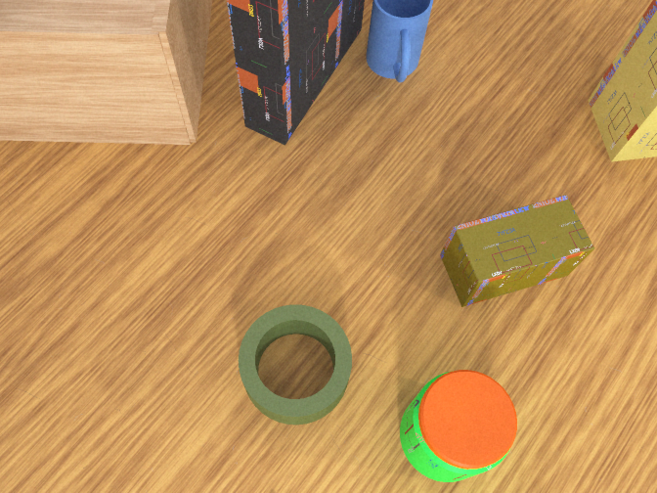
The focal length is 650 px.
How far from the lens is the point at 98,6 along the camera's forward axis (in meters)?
0.603

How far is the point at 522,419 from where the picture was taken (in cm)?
64.3

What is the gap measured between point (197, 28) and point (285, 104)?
0.157 metres

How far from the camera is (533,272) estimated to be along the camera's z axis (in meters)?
0.649

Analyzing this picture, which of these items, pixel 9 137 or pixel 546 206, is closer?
pixel 546 206

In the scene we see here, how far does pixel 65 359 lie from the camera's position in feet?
2.135

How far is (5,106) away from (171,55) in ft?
0.700

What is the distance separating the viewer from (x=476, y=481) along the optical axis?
61.8cm

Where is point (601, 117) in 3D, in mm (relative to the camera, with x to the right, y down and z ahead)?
(322, -151, 775)

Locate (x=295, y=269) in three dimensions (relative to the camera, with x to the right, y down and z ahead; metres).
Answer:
(-0.035, 0.025, 0.699)

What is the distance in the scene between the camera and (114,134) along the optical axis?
0.740m

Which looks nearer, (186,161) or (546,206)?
(546,206)

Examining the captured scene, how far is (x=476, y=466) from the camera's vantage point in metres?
0.518

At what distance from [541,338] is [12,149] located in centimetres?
63.0

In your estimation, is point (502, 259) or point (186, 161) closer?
point (502, 259)

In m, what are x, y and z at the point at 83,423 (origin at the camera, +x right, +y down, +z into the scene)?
(-0.239, 0.172, 0.626)

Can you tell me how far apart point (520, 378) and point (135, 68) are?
19.39 inches

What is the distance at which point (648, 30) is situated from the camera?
66.7 centimetres

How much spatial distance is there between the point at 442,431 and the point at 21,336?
17.05 inches

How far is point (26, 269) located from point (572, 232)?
567 mm

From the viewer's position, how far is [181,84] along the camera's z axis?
668 mm
